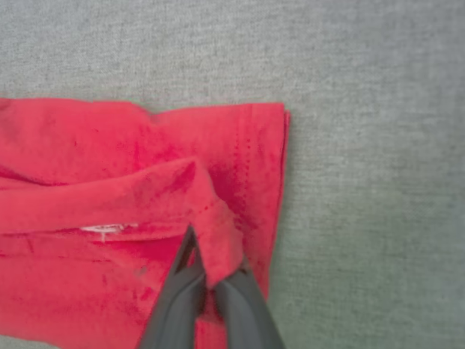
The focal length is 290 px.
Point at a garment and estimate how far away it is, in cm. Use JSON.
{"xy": [41, 194], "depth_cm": 13.5}
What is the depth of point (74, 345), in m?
0.147
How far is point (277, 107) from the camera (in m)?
0.114
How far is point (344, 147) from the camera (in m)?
0.111
